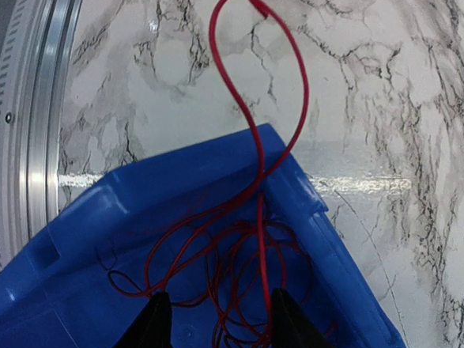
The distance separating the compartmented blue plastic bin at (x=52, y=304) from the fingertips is 17.8 cm.
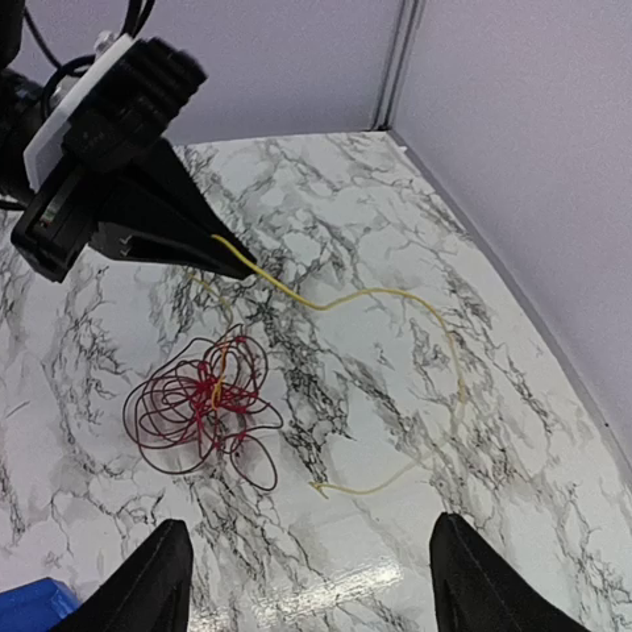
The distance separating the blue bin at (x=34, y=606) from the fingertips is 26.0 cm.
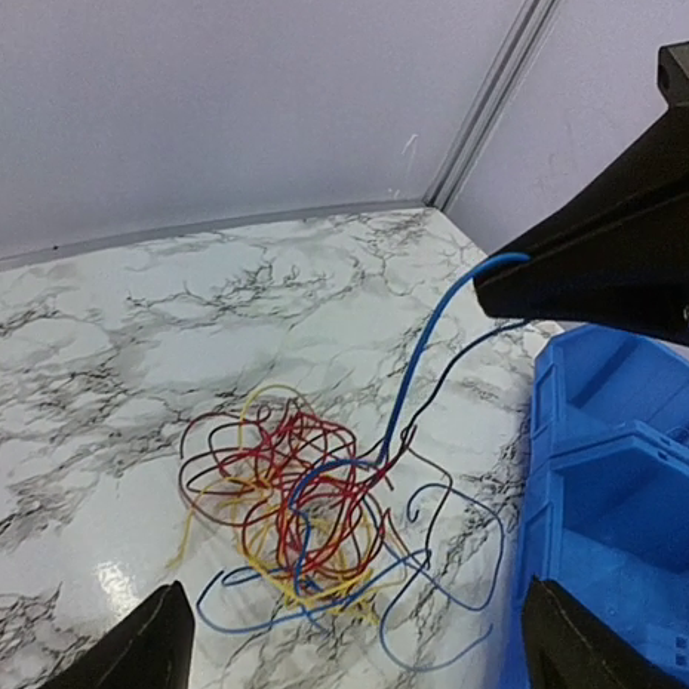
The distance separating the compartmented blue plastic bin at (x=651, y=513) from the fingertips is 34.9 cm.
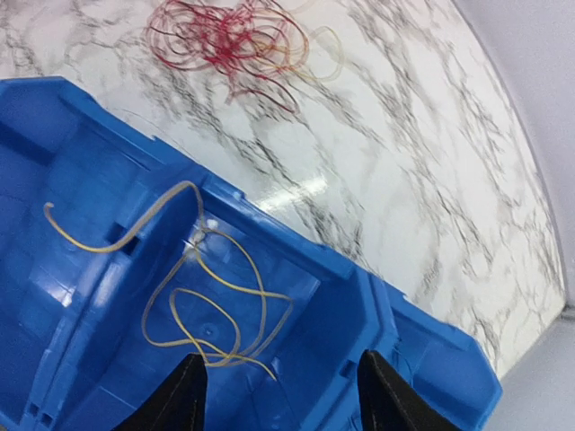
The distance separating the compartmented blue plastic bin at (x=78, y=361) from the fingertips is 12.8 cm.
